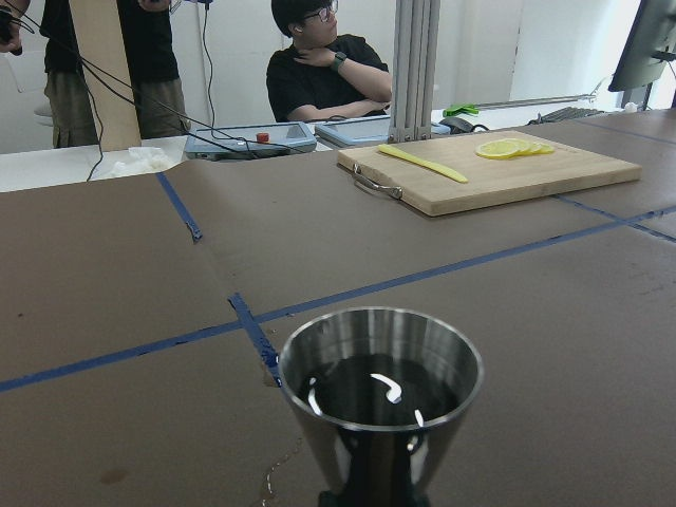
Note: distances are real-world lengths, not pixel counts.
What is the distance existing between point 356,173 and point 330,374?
0.451 metres

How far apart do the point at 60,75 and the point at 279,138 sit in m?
0.714

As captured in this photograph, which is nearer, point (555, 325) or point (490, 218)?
point (555, 325)

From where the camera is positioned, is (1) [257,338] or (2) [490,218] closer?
(1) [257,338]

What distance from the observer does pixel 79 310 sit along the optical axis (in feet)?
1.186

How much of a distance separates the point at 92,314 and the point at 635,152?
0.781m

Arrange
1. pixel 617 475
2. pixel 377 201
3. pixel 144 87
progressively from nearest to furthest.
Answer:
pixel 617 475 < pixel 377 201 < pixel 144 87

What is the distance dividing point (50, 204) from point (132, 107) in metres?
0.677

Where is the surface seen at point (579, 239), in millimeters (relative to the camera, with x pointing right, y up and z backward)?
(231, 17, -472)

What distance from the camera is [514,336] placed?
33.0 centimetres

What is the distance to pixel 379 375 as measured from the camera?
0.654 feet

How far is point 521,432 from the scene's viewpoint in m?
0.255

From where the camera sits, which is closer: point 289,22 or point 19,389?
point 19,389

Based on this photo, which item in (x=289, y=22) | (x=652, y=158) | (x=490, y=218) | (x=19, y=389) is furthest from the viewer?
(x=289, y=22)

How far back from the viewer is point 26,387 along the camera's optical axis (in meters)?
0.287

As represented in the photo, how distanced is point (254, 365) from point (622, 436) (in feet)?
0.679

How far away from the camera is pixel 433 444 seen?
16.2cm

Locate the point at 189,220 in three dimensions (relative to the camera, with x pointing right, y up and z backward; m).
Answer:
(-0.156, 0.038, -0.515)

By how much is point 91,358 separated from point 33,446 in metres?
0.071

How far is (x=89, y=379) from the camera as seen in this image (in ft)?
0.959

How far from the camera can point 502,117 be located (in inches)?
59.64

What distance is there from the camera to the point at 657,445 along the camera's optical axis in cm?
24.7

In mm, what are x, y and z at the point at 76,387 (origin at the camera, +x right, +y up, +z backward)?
(-153, -77, -287)
